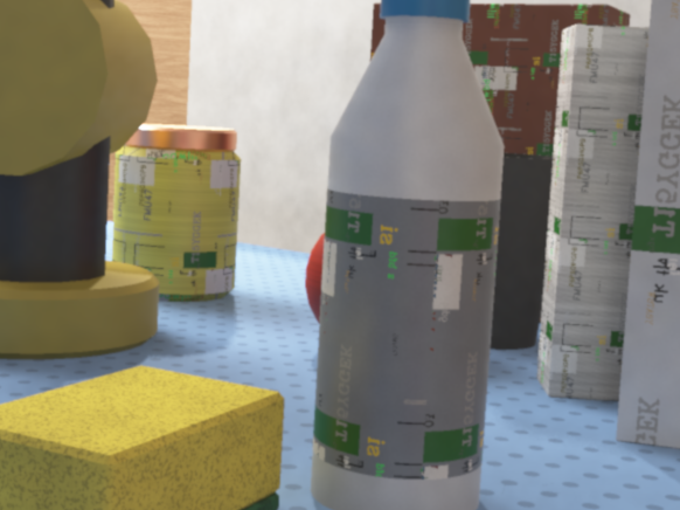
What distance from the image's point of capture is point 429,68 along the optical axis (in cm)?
37.6

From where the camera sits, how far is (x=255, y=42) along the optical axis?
1.362m

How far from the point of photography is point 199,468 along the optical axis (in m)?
0.340

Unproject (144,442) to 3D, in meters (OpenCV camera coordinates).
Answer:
(-0.053, 0.051, 0.318)

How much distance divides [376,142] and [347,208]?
25 millimetres

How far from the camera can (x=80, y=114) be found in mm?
570

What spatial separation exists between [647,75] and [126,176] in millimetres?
394

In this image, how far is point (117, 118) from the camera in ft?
2.014

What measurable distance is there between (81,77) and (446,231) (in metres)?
0.265

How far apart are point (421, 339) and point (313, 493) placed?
0.071 meters

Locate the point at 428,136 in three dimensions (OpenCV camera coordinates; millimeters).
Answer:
(28, -37, 369)

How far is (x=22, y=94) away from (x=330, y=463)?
27.8cm

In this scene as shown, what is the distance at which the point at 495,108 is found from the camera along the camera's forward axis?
776 millimetres

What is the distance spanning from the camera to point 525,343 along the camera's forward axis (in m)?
0.686

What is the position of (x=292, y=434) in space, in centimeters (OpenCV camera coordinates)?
(-1.9, 7.3, 47.9)

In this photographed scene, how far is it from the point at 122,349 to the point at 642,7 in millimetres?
657

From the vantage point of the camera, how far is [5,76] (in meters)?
0.570

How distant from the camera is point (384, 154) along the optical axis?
37.1cm
